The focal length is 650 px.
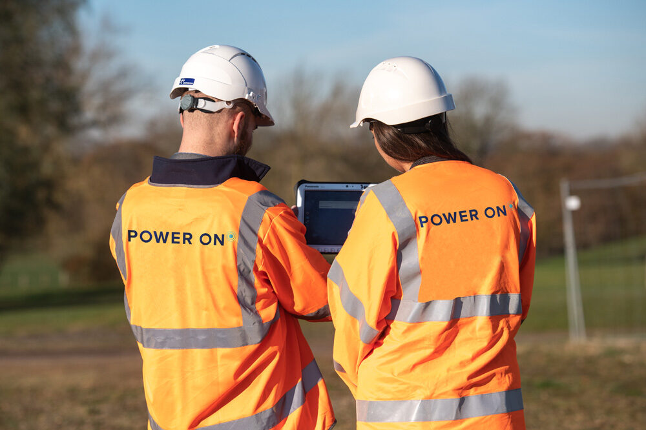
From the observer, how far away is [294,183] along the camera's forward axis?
75.3 feet

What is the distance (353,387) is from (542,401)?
5669 millimetres

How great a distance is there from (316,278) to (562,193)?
10449 mm

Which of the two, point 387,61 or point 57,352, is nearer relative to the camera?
point 387,61

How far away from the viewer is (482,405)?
2.34m

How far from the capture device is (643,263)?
583 inches

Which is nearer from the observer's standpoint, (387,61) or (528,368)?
(387,61)

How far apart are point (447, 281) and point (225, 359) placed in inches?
35.9

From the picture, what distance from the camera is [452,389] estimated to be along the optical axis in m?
2.30

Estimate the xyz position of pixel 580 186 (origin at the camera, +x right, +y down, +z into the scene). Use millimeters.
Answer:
(5431, -606, 13609)

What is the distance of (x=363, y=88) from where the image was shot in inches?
106

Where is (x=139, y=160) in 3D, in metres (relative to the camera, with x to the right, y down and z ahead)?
(-8.13, -2.42, 28.55)

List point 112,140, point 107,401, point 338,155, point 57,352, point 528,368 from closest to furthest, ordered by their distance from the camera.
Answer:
point 107,401
point 528,368
point 57,352
point 338,155
point 112,140

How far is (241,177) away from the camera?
2.63 m

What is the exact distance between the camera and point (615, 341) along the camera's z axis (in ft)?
36.3

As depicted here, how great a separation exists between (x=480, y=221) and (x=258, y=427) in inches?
46.0

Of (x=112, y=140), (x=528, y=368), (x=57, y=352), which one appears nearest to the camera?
(x=528, y=368)

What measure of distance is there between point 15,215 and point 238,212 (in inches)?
721

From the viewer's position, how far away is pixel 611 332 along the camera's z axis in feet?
43.0

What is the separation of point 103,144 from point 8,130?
11.5m

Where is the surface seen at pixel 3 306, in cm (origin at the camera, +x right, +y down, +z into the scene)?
(-1113, 318, 2247)

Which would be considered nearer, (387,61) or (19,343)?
(387,61)

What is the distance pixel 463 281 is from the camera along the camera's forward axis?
234cm
